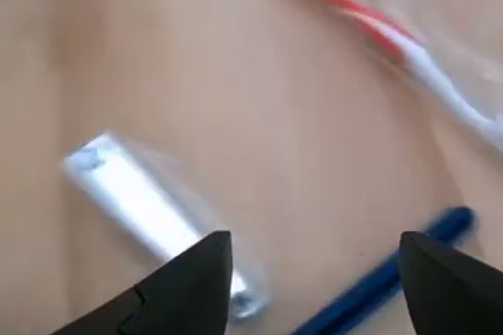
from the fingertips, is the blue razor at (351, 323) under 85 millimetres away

yes

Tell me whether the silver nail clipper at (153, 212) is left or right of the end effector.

left

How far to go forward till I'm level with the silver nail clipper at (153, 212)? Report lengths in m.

0.036

